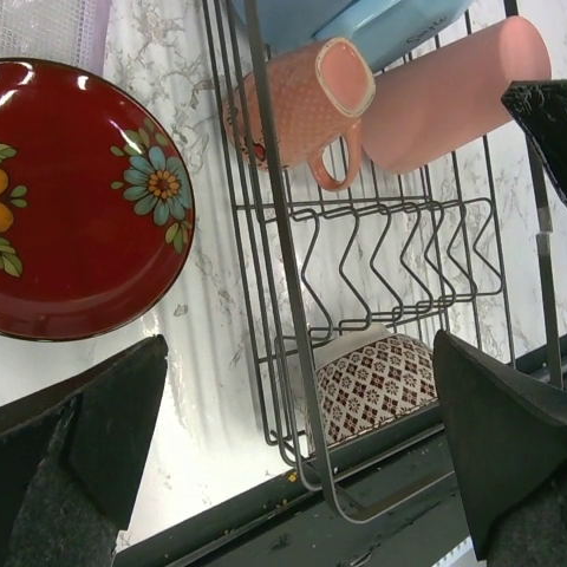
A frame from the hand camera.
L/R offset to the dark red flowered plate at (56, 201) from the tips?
14.3 cm to the left
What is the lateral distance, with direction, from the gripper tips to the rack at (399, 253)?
9.4 cm to the right
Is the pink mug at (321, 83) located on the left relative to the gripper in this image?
No
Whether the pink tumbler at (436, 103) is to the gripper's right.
Yes
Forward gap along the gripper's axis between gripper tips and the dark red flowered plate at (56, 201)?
12.8 cm
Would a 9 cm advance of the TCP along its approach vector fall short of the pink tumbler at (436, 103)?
Yes
